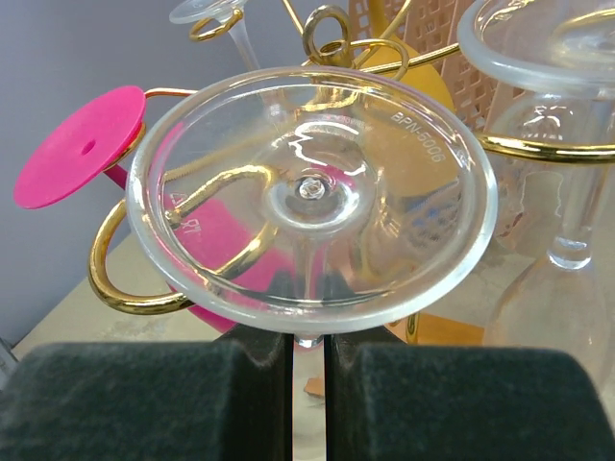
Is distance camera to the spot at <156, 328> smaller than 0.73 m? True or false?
True

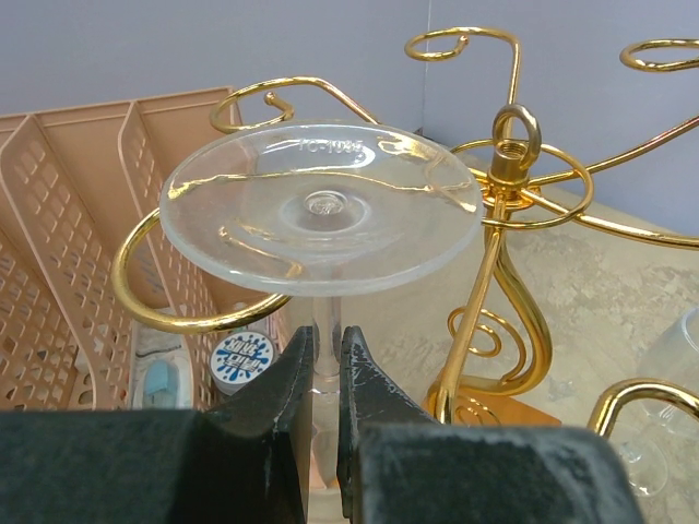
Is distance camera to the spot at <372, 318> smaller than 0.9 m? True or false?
True

